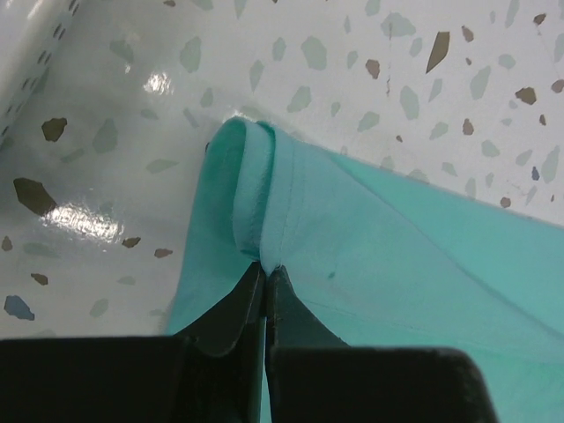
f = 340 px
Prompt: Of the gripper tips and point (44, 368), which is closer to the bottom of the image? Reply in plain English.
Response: Point (44, 368) is closer to the bottom edge than the gripper tips.

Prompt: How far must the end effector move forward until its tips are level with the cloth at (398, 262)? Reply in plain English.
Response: In the pointing direction, the distance still to close between the jaws and the cloth is 3.9cm.

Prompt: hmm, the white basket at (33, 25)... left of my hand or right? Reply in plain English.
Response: The white basket lies to the gripper's left.

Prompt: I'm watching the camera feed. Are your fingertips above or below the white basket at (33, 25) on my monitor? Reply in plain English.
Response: In the camera image, the fingertips are below the white basket at (33, 25).

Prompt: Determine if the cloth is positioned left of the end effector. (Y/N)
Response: N.

